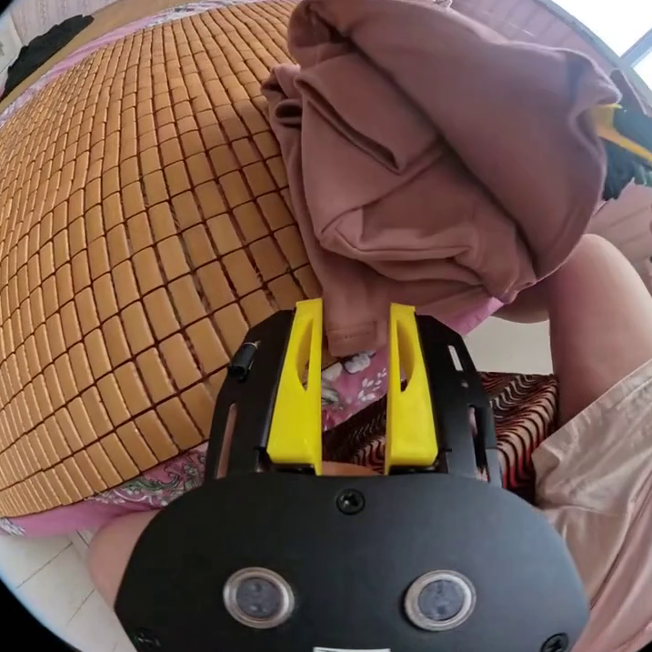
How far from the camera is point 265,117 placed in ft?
0.80

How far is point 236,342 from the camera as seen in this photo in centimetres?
20.4

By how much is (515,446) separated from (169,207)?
465mm

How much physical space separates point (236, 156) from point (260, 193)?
59mm

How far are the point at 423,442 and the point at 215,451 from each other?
59mm

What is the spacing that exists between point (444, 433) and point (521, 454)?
0.962 feet

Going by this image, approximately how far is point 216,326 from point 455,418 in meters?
0.19

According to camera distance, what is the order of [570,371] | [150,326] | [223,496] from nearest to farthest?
[223,496], [150,326], [570,371]

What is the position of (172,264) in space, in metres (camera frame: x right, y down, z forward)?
(-0.139, -0.051, 0.204)

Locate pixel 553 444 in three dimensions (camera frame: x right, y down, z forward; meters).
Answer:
(0.269, 0.155, 0.215)

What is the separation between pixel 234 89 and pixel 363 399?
423 mm

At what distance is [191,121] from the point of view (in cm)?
23.0

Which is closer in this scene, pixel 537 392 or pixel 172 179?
pixel 172 179

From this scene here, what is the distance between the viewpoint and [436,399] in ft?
0.24

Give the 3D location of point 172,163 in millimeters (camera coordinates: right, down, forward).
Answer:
(-174, -169, 217)

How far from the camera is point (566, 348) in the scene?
284 millimetres

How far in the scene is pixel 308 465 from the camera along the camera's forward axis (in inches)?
2.56

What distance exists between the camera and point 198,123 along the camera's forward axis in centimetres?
23.1

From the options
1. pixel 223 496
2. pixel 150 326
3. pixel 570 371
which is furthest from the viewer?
pixel 570 371

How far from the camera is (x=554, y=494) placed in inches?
7.06

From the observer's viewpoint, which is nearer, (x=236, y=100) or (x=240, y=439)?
(x=240, y=439)

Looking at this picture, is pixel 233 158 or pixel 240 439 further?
pixel 233 158

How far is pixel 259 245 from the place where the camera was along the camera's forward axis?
0.22m
